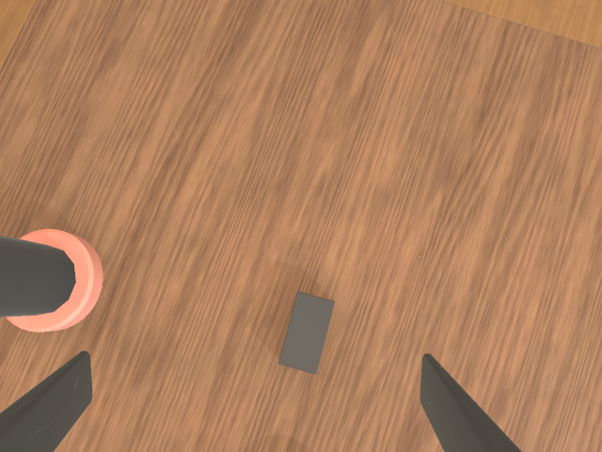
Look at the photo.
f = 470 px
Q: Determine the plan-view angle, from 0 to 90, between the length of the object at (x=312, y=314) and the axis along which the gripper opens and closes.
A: 76°
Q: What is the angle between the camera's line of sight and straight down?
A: 10°
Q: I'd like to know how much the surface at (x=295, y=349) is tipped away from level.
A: 0°
